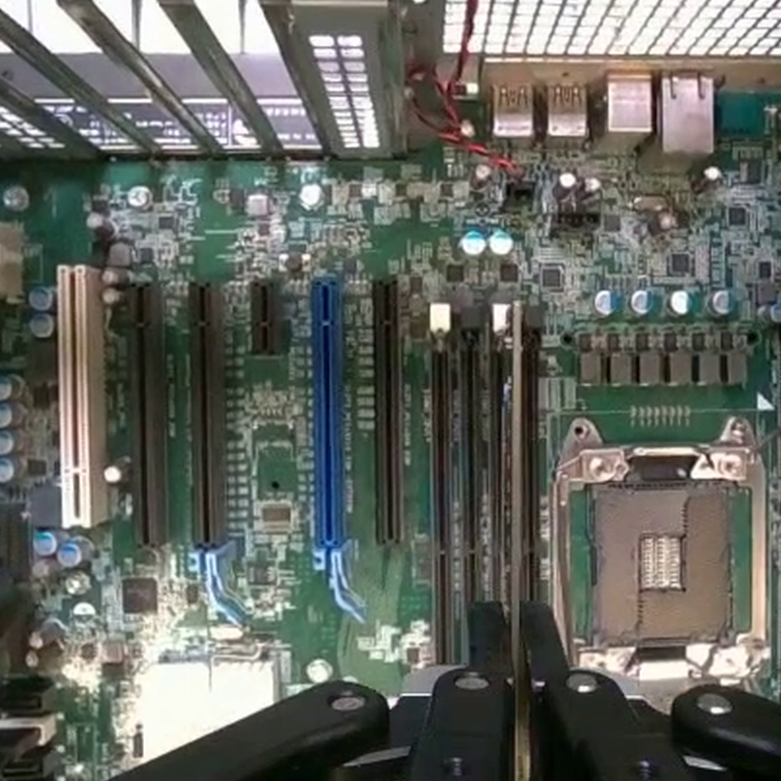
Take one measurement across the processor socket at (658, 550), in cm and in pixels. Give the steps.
True span ≈ 7.7 cm
Opposite edges: (553, 551), (766, 549)
Span in pixels = √((766 − 553)² + (551 − 549)²) = 213 px
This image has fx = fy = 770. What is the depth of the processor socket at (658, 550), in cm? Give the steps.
Distance = focal length × true span ÷ span in pixels = 770 × 7.7 ÷ 213 = 27.8 cm
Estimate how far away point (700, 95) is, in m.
0.240
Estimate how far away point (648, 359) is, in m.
0.264
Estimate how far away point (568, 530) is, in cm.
26.9
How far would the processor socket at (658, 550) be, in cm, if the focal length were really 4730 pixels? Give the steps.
Distance = focal length × true span ÷ span in pixels = 4730 × 7.7 ÷ 213 = 171.0 cm
